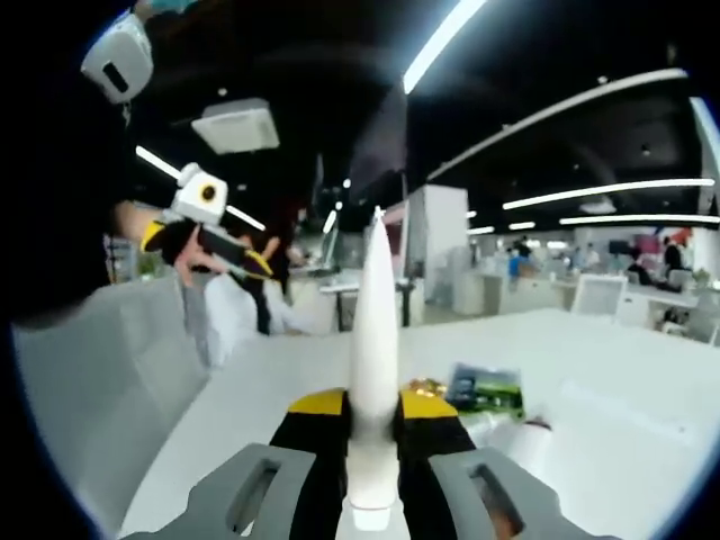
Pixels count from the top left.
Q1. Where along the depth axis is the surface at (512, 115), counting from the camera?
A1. Looks like 2.14 m.

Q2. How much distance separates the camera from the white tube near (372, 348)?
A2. The white tube near (372, 348) sits about 0.10 m away.

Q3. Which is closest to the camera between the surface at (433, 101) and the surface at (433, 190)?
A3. That's the surface at (433, 101).

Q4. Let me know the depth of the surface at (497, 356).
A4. 0.45 m or so.

